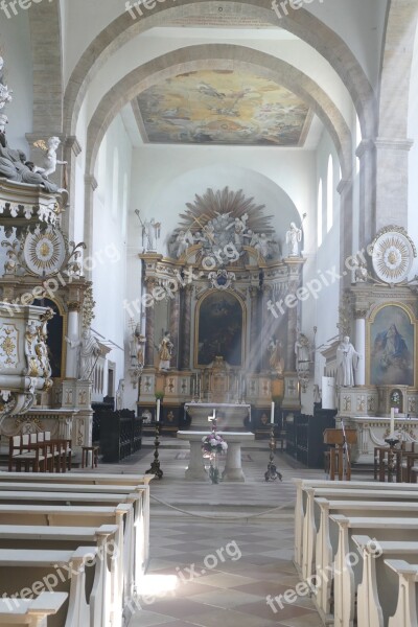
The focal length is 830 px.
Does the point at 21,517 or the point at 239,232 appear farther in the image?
the point at 239,232

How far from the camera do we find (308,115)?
2367cm

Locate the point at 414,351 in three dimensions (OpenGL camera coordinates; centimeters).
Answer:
(371, -69, -1505)

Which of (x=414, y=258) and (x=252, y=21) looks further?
(x=252, y=21)

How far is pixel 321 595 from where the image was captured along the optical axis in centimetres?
554

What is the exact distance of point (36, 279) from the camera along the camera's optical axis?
14969mm

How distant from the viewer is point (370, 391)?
15211mm

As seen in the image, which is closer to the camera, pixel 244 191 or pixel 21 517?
pixel 21 517

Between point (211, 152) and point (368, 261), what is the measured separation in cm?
1237

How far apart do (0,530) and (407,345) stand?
1211cm

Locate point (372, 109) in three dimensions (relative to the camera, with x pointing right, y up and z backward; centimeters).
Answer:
(319, 398, -1623)

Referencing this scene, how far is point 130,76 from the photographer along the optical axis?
19.4 meters

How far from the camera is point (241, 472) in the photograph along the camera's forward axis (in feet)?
42.8

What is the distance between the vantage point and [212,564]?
6.91 meters

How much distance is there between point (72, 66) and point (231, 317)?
1340 centimetres

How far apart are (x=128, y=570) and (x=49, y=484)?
1.14 meters

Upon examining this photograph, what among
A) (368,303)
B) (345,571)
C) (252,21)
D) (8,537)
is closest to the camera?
(8,537)

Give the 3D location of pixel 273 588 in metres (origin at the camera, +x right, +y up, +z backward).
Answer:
(0.47, -2.03, -6.15)

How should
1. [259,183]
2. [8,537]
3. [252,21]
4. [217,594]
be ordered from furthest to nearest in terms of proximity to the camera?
[259,183]
[252,21]
[217,594]
[8,537]

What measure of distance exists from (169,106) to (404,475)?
14.8 m

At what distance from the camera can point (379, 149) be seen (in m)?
16.0

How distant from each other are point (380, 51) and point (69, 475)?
11.7 meters

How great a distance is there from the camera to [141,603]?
573 centimetres
